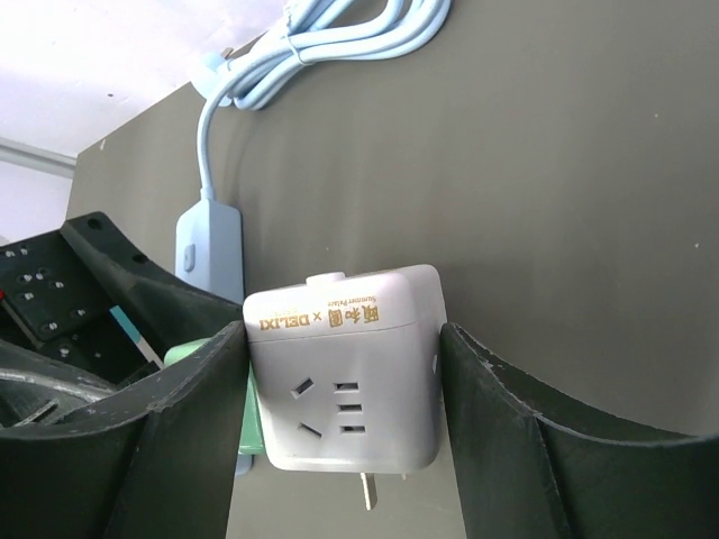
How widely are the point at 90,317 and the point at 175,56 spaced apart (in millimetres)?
268

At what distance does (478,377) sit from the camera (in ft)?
0.336

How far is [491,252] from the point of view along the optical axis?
0.172 metres

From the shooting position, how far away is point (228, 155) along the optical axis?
33.5cm

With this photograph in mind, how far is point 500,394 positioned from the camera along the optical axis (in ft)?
0.288

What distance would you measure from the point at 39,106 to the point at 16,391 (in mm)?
508

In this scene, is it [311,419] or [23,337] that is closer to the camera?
[311,419]

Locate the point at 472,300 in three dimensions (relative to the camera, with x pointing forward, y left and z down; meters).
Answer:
(0.174, -0.045, 0.011)

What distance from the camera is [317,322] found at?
0.128 m

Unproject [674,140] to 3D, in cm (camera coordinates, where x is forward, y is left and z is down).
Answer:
(13.5, -9.8, -4.1)

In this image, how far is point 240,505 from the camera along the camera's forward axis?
25.5 cm

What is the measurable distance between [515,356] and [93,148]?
674 mm

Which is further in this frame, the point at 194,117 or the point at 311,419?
the point at 194,117

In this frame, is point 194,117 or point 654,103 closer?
point 654,103

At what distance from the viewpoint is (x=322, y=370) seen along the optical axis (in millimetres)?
129

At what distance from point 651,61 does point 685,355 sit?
0.311 ft

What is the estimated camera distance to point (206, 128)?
298 mm
